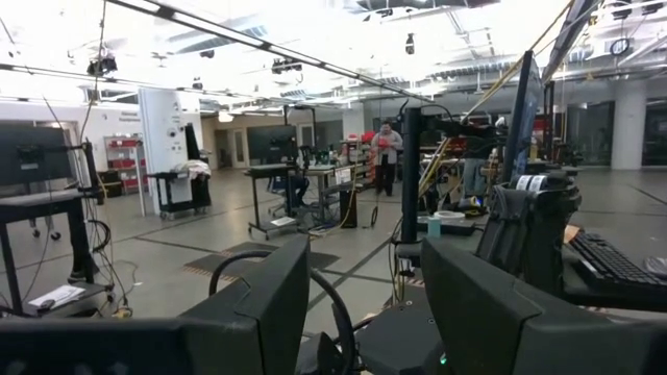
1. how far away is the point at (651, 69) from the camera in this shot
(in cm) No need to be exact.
approx. 485 centimeters
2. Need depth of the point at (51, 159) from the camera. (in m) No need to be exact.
approx. 2.54 meters
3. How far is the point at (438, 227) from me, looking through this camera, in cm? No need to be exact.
approx. 104 centimeters
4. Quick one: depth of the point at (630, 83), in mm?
approx. 5014 millimeters
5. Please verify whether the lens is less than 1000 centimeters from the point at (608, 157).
yes
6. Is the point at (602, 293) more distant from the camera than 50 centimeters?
yes
